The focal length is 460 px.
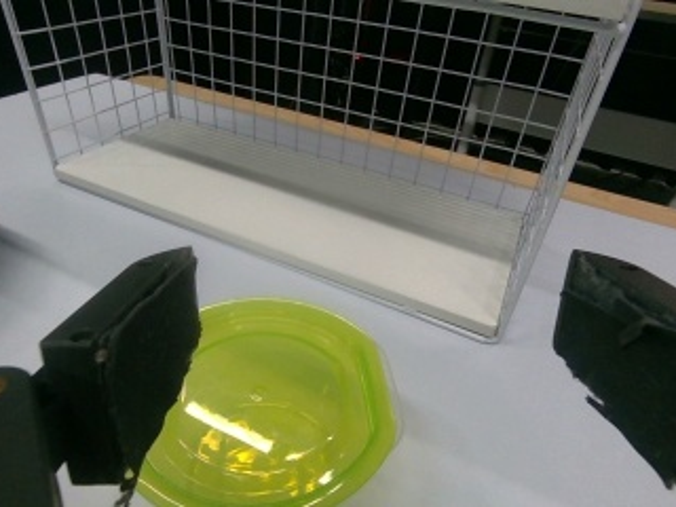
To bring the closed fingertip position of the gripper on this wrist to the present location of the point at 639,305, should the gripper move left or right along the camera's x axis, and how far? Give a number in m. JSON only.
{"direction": "right", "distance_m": 0.041}

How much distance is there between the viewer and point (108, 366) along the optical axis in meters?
0.063

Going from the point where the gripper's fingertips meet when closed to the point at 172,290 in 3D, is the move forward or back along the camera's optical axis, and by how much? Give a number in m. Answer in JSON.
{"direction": "back", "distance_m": 0.031}

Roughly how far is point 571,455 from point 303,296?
180mm

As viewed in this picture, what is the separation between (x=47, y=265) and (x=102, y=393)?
30.6cm

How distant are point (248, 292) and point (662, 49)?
1761 millimetres

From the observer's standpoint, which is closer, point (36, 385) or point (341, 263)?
point (36, 385)

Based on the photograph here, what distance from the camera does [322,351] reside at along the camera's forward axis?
20.3cm

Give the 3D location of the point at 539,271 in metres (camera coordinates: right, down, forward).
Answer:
(0.159, 0.014, 0.364)

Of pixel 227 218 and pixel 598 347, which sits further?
pixel 227 218

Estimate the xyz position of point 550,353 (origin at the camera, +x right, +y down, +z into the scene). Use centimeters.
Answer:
(13.5, 6.4, 29.2)

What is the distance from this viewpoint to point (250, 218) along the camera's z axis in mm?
363

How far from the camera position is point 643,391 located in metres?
0.073

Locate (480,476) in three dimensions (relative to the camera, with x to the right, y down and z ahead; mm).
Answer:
(69, 108, 223)

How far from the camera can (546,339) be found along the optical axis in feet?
0.996

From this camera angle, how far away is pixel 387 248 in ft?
1.132

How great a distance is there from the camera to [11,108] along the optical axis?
20.86 inches

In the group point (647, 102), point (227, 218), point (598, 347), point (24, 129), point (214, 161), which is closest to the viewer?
point (598, 347)

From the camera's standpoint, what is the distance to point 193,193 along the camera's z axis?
1.268ft

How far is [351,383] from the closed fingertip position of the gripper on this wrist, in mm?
96

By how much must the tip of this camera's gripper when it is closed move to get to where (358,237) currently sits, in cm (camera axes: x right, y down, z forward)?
(0.8, -1.9, 24.1)

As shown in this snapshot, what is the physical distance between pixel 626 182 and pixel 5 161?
1939 mm

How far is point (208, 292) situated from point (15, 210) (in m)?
0.191

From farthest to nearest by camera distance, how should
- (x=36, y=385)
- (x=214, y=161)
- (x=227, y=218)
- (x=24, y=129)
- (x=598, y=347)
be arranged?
(x=24, y=129) → (x=214, y=161) → (x=227, y=218) → (x=598, y=347) → (x=36, y=385)

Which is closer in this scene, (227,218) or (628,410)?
(628,410)

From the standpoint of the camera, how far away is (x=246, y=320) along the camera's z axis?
205mm

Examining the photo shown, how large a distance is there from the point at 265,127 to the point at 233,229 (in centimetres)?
22.9
